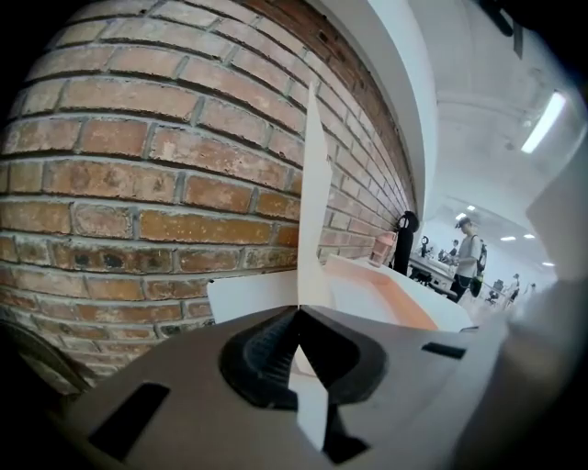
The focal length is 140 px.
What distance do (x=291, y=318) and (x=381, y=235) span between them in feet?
2.130

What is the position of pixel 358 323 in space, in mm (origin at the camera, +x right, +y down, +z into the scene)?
(37, 53, 70)

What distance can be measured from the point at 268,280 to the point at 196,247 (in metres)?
0.164

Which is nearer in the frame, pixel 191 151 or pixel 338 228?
pixel 191 151

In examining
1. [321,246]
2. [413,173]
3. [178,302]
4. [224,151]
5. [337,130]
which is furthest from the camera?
[413,173]

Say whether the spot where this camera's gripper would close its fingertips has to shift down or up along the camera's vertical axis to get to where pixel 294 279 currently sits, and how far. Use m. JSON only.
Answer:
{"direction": "down", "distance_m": 0.056}

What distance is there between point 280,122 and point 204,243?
25.2cm

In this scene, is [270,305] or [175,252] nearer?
[175,252]

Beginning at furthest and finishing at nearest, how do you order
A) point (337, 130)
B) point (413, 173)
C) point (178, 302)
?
point (413, 173), point (337, 130), point (178, 302)

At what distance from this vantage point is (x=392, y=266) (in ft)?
3.435

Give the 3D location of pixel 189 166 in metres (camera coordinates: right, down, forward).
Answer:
(-0.149, -0.097, 0.153)

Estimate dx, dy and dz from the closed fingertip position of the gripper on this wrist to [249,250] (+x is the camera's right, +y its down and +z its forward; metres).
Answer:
(-0.101, -0.024, 0.155)

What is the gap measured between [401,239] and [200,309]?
1.224 m

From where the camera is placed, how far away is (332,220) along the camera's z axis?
41.1 cm

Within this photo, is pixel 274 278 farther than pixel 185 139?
Yes

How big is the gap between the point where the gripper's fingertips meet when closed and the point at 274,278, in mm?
211

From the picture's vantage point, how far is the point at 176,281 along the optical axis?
0.189 meters

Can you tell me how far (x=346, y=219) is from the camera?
1.530ft

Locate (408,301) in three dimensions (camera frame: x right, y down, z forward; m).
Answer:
(0.260, 0.153, 0.248)

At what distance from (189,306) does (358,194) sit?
576 millimetres

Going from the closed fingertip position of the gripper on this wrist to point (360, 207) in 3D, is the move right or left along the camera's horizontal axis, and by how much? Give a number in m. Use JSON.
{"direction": "right", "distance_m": 0.244}

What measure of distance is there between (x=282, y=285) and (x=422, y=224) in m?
3.288

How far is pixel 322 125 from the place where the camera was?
262 millimetres

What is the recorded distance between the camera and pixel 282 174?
0.829ft

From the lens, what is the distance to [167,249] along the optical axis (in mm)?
168

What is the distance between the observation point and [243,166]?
0.203 m

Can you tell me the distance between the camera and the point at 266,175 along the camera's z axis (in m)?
0.234
